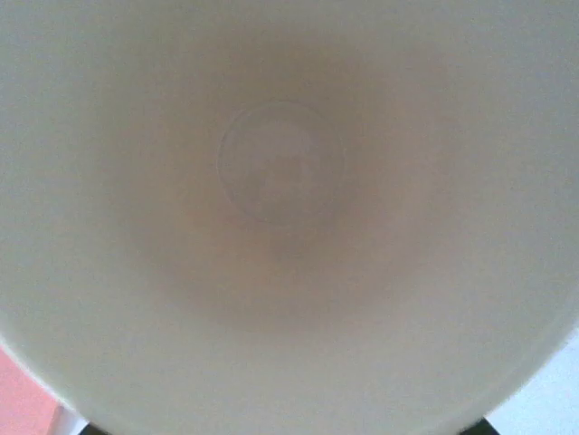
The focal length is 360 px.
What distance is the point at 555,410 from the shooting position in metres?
0.194

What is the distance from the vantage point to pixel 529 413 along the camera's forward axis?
19.5cm
